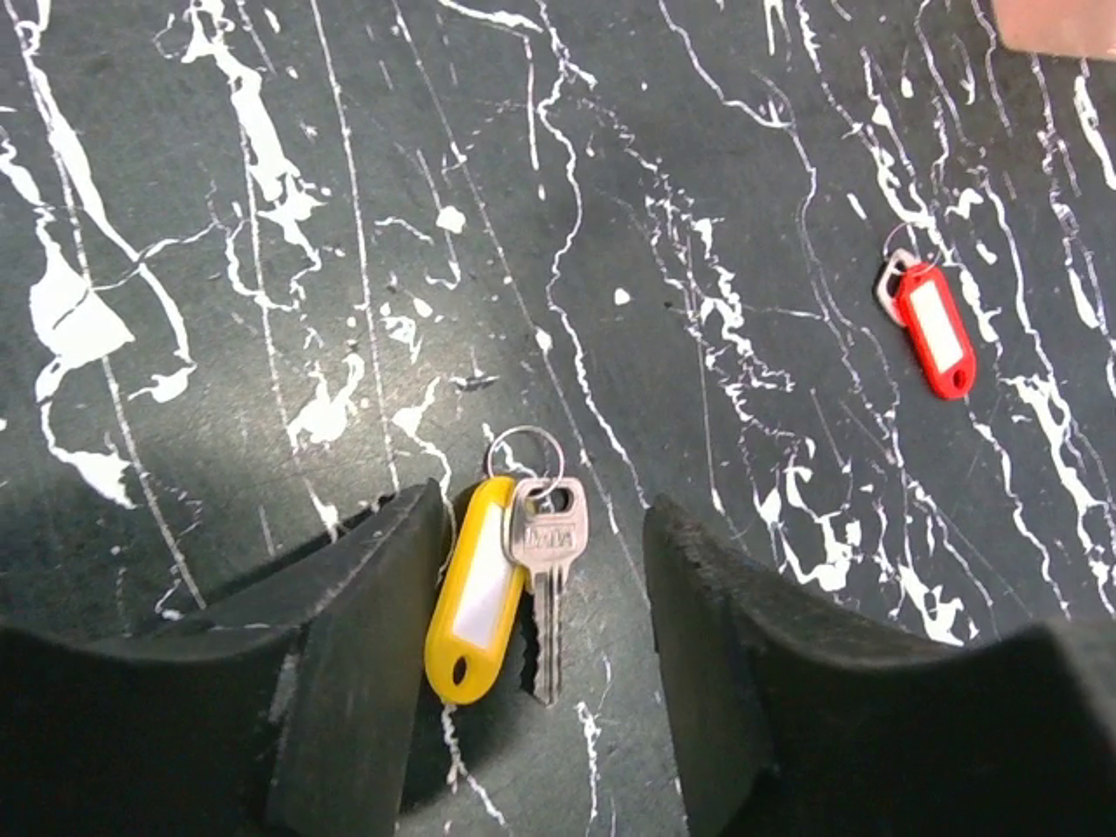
the tiny yellow plastic-headed key at <478, 600> width (real) (meters)	0.016
depth at the small red-headed key at <912, 288> (meters)	0.226
the tiny yellow plastic-headed key at <478, 600> real-world length (meters)	0.046
camera-to-tiny yellow plastic-headed key at <478, 600> distance (meters)	0.145
